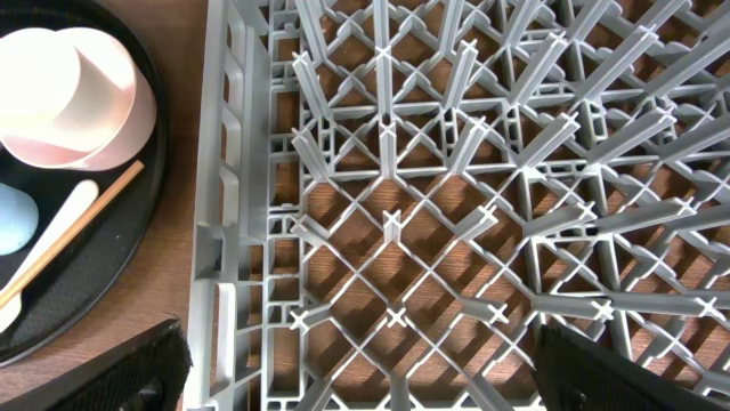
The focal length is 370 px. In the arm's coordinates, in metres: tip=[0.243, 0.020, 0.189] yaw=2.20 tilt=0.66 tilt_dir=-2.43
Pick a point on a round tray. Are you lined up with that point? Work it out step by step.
Round tray: at (62, 295)
Going straight down, the gripper lands at: (379, 308)
Gap right in the image ≈ -0.264 m
Gap up in the image ≈ 0.008 m
Image right, in the arm's axes = (cos(yaw), sin(yaw)) = (cos(2.20), sin(2.20)) = (-0.589, 0.808)
Image up, in the arm's axes = (-sin(yaw), cos(yaw)) = (-0.808, -0.589)
Move = gap right × image right + gap up × image up = -0.264 × (-0.589, 0.808) + 0.008 × (-0.808, -0.589) = (0.149, -0.218) m
Target = tip + move = (0.243, 0.020) + (0.149, -0.218) = (0.392, -0.198) m
Length of the move = √(0.149² + (-0.218)²) = 0.264 m
Lined up (within 0.02 m)? 0.264 ≥ 0.02, so no
